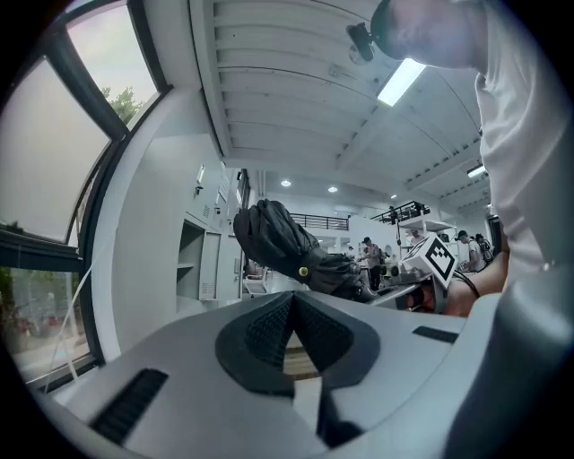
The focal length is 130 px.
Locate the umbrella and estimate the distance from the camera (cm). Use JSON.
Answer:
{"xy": [278, 239], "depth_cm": 21.8}

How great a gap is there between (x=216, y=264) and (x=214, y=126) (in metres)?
1.789

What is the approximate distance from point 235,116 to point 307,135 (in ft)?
3.477

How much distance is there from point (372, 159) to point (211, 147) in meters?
2.528

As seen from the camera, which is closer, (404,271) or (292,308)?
(292,308)

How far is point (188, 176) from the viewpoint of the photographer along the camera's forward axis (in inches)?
21.36

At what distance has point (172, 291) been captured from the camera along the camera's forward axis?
431mm

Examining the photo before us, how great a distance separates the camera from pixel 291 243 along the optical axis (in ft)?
0.720

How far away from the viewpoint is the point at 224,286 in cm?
77.1

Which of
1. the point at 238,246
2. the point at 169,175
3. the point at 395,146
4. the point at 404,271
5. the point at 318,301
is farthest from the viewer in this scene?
the point at 395,146

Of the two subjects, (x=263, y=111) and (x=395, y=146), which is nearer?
(x=263, y=111)

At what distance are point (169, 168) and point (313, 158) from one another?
2229 mm

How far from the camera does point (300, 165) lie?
2.201m

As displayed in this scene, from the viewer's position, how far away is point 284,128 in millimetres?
1684

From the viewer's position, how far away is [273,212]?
0.229m

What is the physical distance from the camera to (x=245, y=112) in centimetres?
141.1

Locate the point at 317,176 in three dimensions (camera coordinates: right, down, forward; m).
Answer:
(0.530, -0.932, 2.325)

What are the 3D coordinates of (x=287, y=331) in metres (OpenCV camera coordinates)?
(-0.001, 0.082, 0.091)
